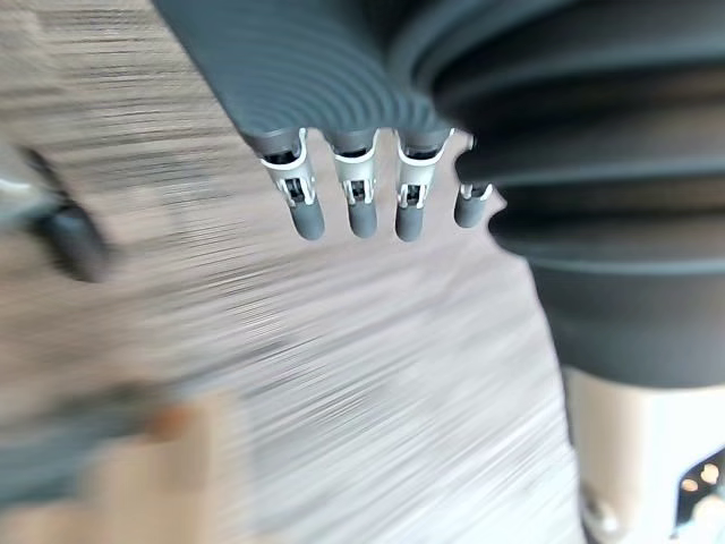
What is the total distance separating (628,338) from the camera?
6.2 centimetres

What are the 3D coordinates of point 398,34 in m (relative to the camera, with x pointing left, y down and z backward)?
(-0.004, -0.041, -0.056)

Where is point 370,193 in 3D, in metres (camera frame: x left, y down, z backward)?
(0.000, -0.044, -0.169)

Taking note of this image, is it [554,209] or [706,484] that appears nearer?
[554,209]

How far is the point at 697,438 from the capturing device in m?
0.068

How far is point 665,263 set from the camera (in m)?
0.051

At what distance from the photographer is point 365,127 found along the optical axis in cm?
8.4

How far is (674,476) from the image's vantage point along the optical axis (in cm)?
7.6

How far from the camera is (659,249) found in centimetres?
5.1

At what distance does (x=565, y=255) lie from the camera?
59 millimetres

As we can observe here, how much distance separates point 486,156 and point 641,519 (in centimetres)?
9.4

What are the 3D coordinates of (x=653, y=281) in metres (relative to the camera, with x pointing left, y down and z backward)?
(-0.046, 0.000, -0.057)

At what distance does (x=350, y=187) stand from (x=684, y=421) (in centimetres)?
13.7

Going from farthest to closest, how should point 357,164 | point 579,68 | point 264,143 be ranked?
point 357,164 > point 264,143 > point 579,68

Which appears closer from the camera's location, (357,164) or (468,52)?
(468,52)

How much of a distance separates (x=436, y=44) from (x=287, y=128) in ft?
0.147

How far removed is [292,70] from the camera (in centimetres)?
6.9

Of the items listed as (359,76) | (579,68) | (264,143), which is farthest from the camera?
(264,143)

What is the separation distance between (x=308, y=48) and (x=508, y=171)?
0.140 feet

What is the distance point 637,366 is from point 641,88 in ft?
0.153

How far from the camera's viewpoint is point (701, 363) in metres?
0.058

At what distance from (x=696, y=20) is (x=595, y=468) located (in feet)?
0.305
